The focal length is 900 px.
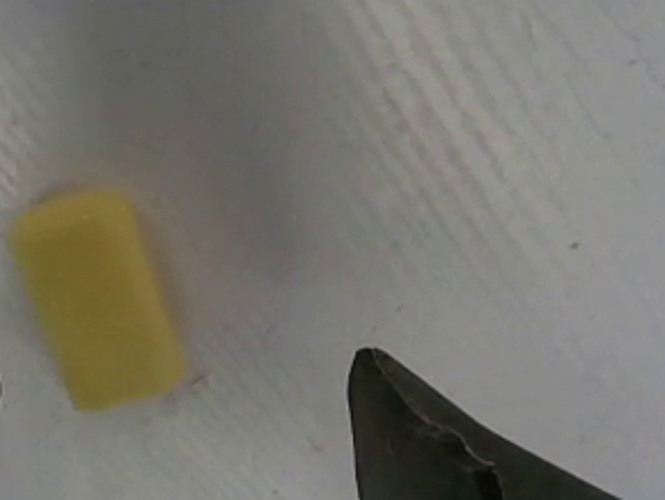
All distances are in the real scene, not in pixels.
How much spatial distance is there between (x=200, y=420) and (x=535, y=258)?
0.077 m

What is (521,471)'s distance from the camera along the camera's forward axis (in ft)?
0.311

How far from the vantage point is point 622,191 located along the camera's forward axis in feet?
0.610

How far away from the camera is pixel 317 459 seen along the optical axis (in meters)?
0.197

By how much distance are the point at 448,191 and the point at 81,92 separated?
0.241 feet

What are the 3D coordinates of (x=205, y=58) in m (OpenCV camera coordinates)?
(-0.024, -0.036, 0.167)

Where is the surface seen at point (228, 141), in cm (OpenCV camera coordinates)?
(-2.0, -2.1, 17.2)

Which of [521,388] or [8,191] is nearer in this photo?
[8,191]

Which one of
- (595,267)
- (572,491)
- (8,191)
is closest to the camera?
(572,491)

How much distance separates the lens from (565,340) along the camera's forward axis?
195 mm

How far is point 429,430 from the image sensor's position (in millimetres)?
105

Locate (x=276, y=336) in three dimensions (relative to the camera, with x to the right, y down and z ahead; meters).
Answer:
(-0.012, 0.018, 0.186)

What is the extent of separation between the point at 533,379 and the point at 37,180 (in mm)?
111

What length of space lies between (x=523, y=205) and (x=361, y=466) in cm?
7.0

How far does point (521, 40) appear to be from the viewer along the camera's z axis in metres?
0.174

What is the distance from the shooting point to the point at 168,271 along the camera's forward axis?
7.04 inches

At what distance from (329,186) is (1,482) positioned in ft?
0.316

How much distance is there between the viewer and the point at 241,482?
19.6 cm

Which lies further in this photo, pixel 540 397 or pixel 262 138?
pixel 540 397

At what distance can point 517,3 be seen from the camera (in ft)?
0.562

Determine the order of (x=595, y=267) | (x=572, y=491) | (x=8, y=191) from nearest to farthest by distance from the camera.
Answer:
1. (x=572, y=491)
2. (x=8, y=191)
3. (x=595, y=267)
